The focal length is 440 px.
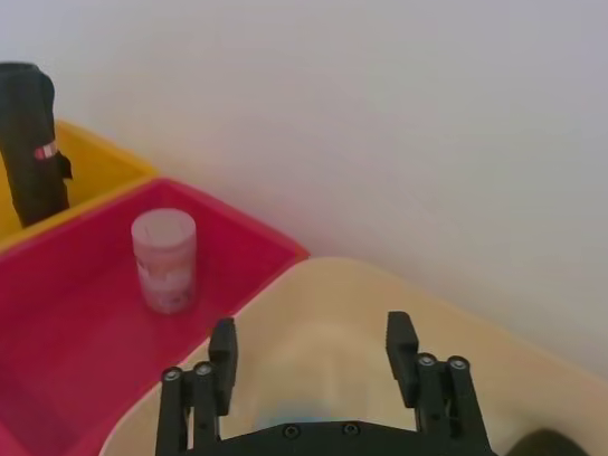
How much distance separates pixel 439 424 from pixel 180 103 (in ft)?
1.344

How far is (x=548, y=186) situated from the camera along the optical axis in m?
0.303

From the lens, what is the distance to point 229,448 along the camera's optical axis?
0.108 meters

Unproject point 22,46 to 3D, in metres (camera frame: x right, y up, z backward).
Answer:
(-0.359, 0.232, -0.555)

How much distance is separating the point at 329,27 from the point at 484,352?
269 mm

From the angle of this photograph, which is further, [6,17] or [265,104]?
[6,17]

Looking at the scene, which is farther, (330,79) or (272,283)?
(330,79)

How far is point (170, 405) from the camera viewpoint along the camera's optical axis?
13.9 centimetres

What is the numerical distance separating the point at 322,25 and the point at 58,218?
0.851 feet

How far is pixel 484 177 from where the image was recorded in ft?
1.067

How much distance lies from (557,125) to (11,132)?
414 mm

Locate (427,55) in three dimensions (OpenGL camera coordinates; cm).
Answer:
(8.6, 12.0, -30.8)

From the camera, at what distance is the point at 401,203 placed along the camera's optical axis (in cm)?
37.4

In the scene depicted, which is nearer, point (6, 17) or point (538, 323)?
point (538, 323)

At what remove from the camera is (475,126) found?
1.024 ft

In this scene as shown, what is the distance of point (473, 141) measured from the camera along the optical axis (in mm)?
318

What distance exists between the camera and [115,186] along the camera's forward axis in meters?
0.451

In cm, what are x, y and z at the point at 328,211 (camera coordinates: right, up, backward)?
(2.3, 1.5, -41.7)

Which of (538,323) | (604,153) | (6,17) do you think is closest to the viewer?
(604,153)

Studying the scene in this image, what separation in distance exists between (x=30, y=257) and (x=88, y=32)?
11.07 inches

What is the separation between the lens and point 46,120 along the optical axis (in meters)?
0.376

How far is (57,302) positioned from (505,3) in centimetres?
39.5

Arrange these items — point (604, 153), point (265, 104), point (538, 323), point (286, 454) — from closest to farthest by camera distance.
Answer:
point (286, 454)
point (604, 153)
point (538, 323)
point (265, 104)
